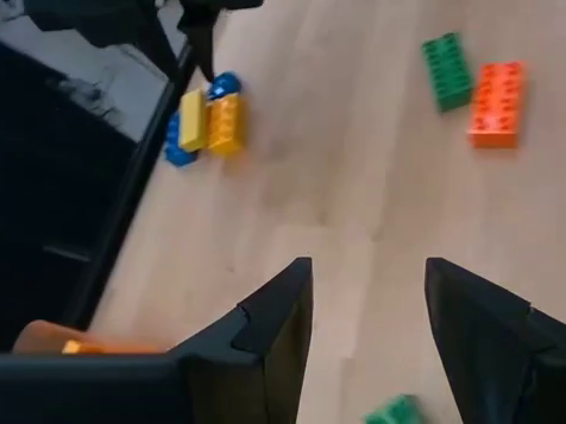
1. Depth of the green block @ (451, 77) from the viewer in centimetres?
about 31 cm
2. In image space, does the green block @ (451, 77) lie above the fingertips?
yes
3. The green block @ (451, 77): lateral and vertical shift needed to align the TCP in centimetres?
8 cm to the right, then 5 cm up
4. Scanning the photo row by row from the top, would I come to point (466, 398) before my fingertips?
no
